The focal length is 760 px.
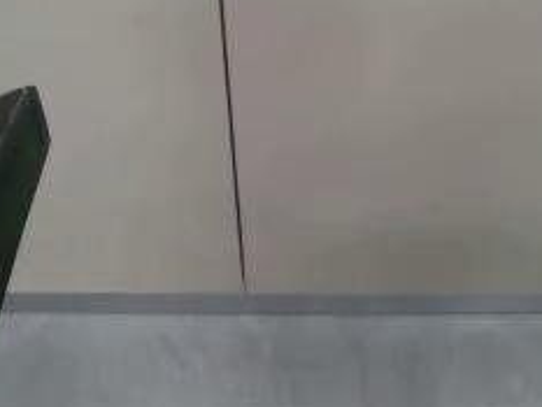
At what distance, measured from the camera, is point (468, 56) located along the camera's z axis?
1.719ft

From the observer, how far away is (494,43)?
51.5 centimetres

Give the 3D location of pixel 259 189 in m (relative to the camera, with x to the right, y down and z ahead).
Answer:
(-0.010, -0.013, 0.629)

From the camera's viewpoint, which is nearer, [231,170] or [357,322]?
[231,170]

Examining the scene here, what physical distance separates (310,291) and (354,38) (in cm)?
29.8

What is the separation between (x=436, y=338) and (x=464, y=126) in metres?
0.32

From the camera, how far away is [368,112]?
0.56 m

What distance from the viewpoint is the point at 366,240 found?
678 mm

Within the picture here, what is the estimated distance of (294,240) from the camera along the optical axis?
67.9 centimetres

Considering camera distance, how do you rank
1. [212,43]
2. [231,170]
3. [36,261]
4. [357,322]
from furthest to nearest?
[357,322]
[36,261]
[231,170]
[212,43]

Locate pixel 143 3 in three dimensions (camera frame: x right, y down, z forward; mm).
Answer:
(-85, -133, 493)

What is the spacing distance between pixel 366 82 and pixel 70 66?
211 millimetres

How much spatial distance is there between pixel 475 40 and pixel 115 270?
389mm

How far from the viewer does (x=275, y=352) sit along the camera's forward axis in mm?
810

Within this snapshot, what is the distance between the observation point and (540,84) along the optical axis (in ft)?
1.78

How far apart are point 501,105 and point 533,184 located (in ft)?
0.32

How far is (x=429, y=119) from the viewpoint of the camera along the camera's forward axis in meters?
0.57

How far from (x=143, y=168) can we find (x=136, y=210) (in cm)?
5.1

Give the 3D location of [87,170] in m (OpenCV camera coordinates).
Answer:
(-0.149, -0.027, 0.615)

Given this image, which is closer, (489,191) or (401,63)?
(401,63)

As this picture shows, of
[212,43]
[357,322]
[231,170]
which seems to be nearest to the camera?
[212,43]

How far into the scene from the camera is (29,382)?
79.3 cm

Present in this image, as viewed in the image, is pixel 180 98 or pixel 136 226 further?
pixel 136 226
